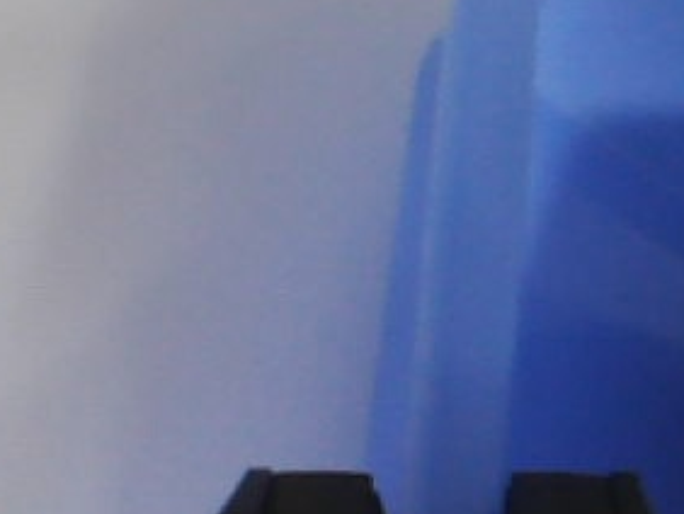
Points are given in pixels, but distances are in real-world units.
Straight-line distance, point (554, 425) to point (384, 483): 11 centimetres.
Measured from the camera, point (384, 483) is 10 centimetres away.
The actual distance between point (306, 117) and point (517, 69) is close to 8 centimetres.
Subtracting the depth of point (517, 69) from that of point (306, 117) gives 7 centimetres.
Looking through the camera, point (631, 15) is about 19 centimetres away.
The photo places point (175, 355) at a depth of 19 centimetres.
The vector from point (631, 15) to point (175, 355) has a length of 9 centimetres.
